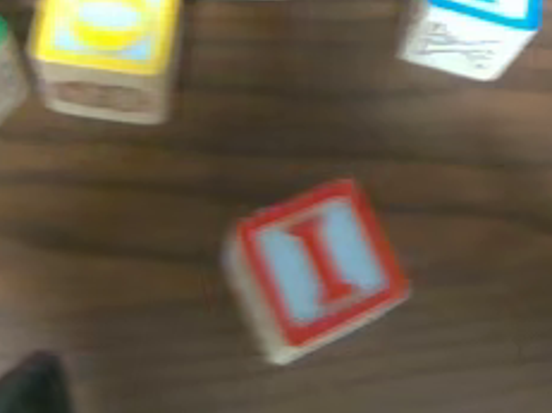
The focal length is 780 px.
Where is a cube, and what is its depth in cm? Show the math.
Location: (311, 268)
Edges: (280, 207), (343, 333)
Size in the image = sqrt((343 - 280)^2 + (333 - 207)^2) = 141 px
Real size: about 3.1 cm
Depth = focal length * real size / size in the image = 780 * 3.1 / 141 = 17.1 cm
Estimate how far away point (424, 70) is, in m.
0.231
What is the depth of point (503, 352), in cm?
20.2
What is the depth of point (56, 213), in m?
0.193
